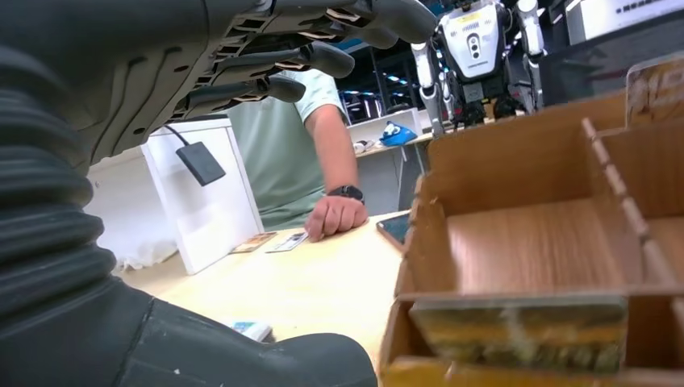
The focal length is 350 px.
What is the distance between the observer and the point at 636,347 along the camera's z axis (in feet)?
0.403

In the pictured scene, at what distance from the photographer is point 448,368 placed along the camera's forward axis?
122mm

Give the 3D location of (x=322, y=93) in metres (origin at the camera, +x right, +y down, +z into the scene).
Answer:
(-0.047, -0.248, 0.833)

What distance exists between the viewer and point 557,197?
229 millimetres

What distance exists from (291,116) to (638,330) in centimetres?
87.0

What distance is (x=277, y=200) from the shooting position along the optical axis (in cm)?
93.1

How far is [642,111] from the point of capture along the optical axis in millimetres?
178

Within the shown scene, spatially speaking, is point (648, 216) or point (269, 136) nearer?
point (648, 216)

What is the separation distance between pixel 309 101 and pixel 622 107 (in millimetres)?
703

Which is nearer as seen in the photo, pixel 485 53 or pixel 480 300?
pixel 480 300

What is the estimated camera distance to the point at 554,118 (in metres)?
0.217

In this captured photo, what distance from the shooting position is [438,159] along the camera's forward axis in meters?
0.250

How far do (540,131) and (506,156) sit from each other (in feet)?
0.081

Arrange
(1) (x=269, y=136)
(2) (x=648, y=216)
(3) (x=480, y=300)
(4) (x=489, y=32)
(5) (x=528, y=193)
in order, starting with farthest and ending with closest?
(4) (x=489, y=32) → (1) (x=269, y=136) → (5) (x=528, y=193) → (2) (x=648, y=216) → (3) (x=480, y=300)

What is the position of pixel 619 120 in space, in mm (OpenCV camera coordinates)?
(161, -44, 201)

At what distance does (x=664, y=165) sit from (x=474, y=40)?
81.10 inches

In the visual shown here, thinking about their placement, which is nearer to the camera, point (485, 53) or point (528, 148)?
point (528, 148)

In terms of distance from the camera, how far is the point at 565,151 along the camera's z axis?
8.64 inches

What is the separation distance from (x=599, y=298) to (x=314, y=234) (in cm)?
50.9

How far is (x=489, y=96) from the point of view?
1.990 meters

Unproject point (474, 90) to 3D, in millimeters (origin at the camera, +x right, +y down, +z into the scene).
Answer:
(763, -613, 2005)

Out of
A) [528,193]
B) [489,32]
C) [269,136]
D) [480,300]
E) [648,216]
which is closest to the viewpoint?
[480,300]

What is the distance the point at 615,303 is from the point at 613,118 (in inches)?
6.52
